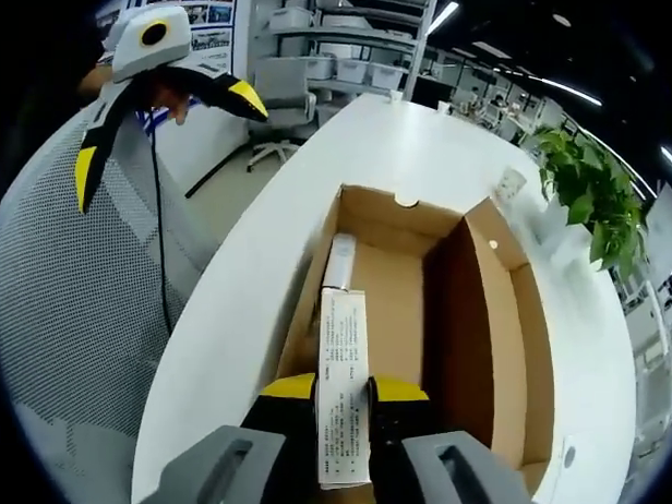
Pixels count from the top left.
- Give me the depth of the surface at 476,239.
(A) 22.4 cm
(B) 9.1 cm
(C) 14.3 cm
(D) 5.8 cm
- A
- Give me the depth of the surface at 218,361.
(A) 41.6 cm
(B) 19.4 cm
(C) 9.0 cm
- B
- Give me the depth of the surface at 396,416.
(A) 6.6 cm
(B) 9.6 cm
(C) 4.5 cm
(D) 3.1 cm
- A
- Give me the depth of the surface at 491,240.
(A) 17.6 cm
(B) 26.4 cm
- B
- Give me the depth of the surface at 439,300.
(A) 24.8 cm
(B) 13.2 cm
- A
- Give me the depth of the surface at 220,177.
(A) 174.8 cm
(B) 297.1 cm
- A
